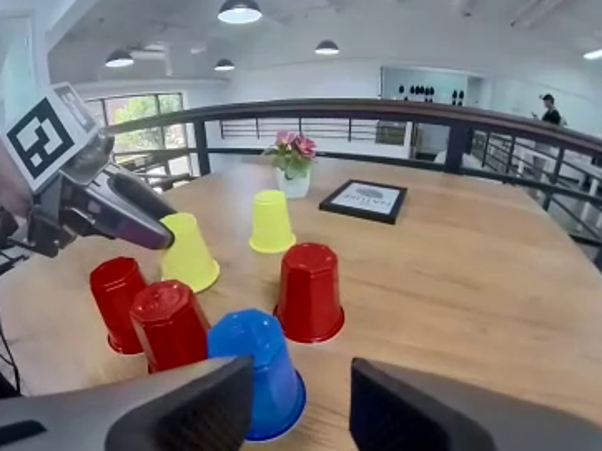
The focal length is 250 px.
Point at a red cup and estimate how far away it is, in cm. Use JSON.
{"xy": [310, 313], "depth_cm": 22.2}
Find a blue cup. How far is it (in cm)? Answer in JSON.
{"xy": [285, 405], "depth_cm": 15.4}
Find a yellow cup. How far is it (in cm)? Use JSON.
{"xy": [188, 263], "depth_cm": 26.7}
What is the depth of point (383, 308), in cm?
26.7
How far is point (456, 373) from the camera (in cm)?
19.0
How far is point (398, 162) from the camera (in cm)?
93.0
